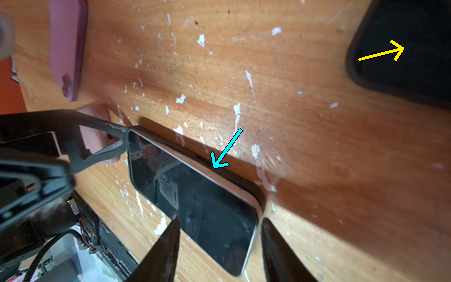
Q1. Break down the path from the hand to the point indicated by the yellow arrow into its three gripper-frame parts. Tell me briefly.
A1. That's 2.7 inches to the right, 3.5 inches up and 0.1 inches forward.

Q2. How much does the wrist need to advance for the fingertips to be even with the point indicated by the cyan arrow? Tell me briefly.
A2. 1.6 inches along the approach axis.

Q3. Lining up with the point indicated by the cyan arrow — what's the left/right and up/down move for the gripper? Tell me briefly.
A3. Just 0.1 inches to the left and 0.5 inches up.

